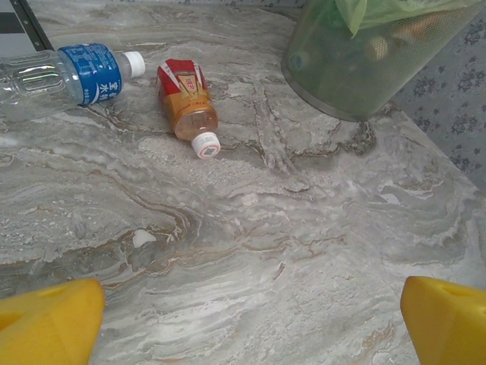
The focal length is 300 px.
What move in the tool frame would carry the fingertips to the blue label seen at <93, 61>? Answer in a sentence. In the gripper's frame, the offset from the fingertips to the blue label seen at <93, 61> is 6.8 inches left, 2.1 inches up and 11.0 inches forward.
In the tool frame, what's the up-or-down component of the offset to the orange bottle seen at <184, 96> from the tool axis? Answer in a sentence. Measured in the wrist cam image, the orange bottle seen at <184, 96>'s vertical distance from the end effector's aim line is 0.5 inches up.
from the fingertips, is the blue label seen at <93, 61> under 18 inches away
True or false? true
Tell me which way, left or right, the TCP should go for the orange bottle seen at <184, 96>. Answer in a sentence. With the gripper as reference, the orange bottle seen at <184, 96> sits to the left.
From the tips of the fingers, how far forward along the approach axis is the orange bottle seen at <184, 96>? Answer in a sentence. Only counting the approach direction, the orange bottle seen at <184, 96> is forward of the fingertip plane by 11.3 inches.
